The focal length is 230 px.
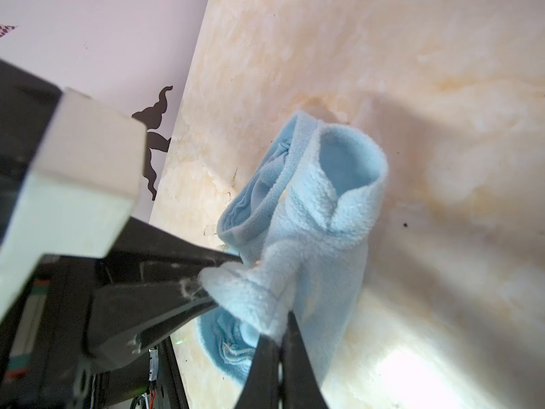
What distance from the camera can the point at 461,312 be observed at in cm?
10.2

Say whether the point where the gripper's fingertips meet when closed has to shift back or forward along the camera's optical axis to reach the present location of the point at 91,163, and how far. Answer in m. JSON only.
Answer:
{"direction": "back", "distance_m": 0.043}

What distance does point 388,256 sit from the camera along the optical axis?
0.13 meters

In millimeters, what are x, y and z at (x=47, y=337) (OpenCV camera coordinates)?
(-84, 47, 91)

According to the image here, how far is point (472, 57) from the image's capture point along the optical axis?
10.7 cm

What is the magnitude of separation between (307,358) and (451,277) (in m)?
0.08

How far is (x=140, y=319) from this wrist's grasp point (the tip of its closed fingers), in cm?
6.2

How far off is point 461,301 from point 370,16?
6.81 inches

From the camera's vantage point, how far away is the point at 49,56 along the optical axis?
1.285 feet

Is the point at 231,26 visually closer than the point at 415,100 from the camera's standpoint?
No

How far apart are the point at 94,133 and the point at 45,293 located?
7.9 centimetres

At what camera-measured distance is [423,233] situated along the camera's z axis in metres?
0.12

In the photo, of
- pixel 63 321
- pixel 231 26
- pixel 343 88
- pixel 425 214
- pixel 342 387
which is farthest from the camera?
pixel 231 26

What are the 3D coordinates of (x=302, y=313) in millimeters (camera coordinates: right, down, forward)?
(13, 44, 102)

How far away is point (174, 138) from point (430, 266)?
0.47 m

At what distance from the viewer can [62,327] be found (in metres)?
0.09

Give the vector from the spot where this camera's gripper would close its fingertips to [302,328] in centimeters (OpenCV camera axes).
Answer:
(1.1, 0.5, 0.7)

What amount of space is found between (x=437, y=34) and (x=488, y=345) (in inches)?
5.69

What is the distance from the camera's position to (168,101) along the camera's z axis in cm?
51.2

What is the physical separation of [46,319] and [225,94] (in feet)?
0.94

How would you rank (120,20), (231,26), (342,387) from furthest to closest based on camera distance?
(120,20)
(231,26)
(342,387)

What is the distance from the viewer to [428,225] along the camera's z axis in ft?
0.38

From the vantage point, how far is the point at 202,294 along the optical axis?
0.425 feet

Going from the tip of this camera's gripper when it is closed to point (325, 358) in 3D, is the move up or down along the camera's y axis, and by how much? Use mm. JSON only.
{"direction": "down", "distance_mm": 23}

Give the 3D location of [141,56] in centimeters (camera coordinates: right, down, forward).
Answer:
(-26.3, -27.8, 45.5)

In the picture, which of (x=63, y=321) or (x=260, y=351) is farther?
(x=63, y=321)

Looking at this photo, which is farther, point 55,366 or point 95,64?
point 95,64
